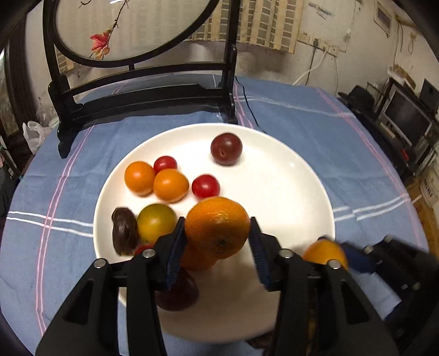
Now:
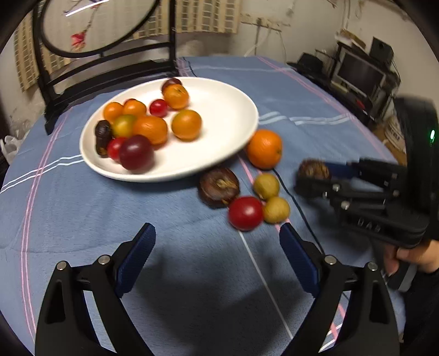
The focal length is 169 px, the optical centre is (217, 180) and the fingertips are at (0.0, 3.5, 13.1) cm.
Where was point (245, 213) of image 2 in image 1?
out of view
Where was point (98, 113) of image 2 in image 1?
[121, 169]
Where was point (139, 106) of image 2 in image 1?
[178, 182]
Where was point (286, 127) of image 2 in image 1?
[349, 230]
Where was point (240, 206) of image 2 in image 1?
out of view
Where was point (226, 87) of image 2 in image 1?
[296, 160]
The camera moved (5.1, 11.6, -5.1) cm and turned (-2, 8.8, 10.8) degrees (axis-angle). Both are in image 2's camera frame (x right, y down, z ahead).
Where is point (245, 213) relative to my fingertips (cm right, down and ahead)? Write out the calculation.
Same point in image 1: out of view, so can't triangulate
Depth ≈ 13.5 cm
Right of the camera = (x − centre x) × depth ÷ focal length = (245 − 217) × 13.5 ÷ 169 = 2.2 cm
Down from the camera = (y − centre y) × depth ÷ focal length = (213 − 180) × 13.5 ÷ 169 = 2.6 cm
Offset = (right, down, depth) − fingertips = (2.2, 2.6, 13.5) − (0.0, 3.5, 13.1) = (2.2, -0.9, 0.4) cm
Would the fingertips close on that exact spot? maybe
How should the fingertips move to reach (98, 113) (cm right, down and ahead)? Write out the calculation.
Same point in image 1: (121, 169)
Lens distortion: too large to triangulate
Depth ≈ 21.0 cm
Right of the camera ≈ -19.3 cm
Down from the camera ≈ -11.0 cm
Offset = (right, down, depth) − fingertips = (-19.3, -11.0, 21.0) − (0.0, 3.5, 13.1) = (-19.3, -14.5, 7.9) cm
Would the fingertips close on that exact spot? no
